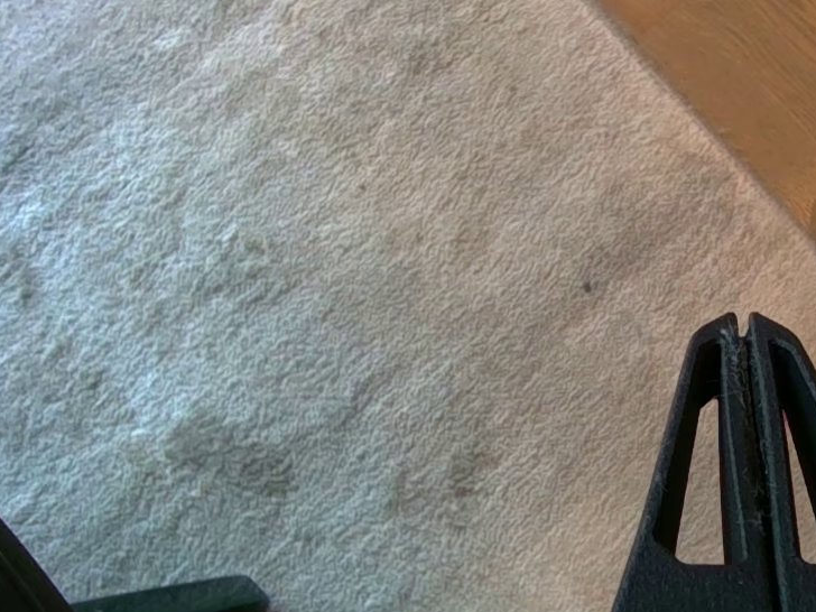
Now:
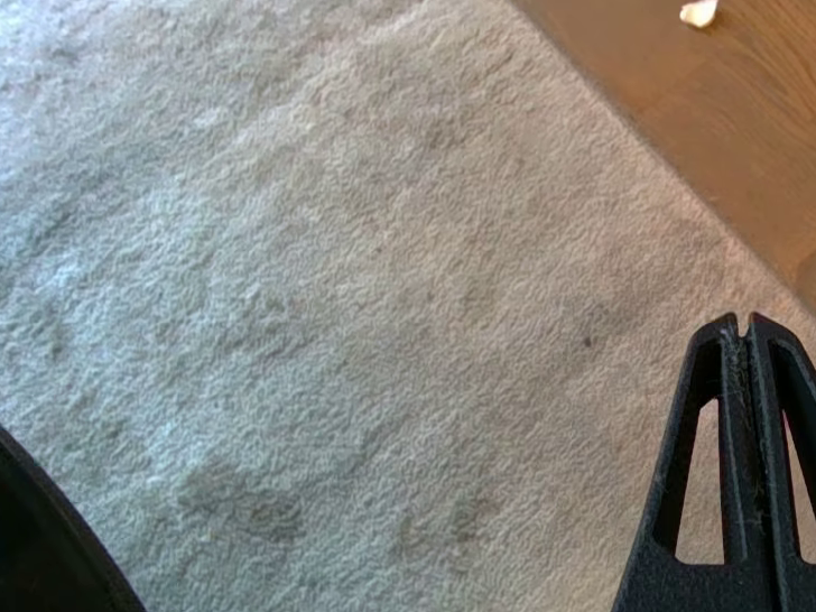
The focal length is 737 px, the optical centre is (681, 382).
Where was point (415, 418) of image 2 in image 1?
[407, 369]
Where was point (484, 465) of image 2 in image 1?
[481, 418]
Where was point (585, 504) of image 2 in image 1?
[586, 459]
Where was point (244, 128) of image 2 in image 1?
[210, 50]
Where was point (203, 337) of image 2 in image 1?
[180, 283]
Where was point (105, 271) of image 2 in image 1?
[71, 211]
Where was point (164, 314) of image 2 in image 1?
[137, 257]
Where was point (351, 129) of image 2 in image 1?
[327, 52]
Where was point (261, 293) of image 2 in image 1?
[239, 234]
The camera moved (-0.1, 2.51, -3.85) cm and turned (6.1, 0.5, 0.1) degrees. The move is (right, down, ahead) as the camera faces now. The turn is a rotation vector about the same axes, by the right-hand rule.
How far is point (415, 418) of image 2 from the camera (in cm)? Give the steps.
Match in image 1: (407, 369)
Lens distortion: small
Without the rotation = (407, 369) rotated by (-6.1, -0.5, -0.1) degrees = (399, 448)
Shift in y = 448 - 418 = 30 px
Pixels from centre = 448 - 382 = 66 px
Depth = (focal length * move down - pixels from centre * move ahead) / shift = (737 * 2.51 - 66 * (-3.85)) / 30 = (1849.87 - (-254.1)) / 30 = 2103.97 / 30 = 70.1 cm
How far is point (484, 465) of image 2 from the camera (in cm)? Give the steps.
Match in image 1: (481, 418)
Lens distortion: small
Without the rotation = (481, 418) rotated by (-6.1, -0.5, -0.1) degrees = (472, 498)
Shift in y = 498 - 465 = 33 px
Pixels from centre = 498 - 382 = 116 px
Depth = (focal length * move down - pixels from centre * move ahead) / shift = (737 * 2.51 - 116 * (-3.85)) / 33 = (1849.87 - (-446.6)) / 33 = 2296.47 / 33 = 69.6 cm
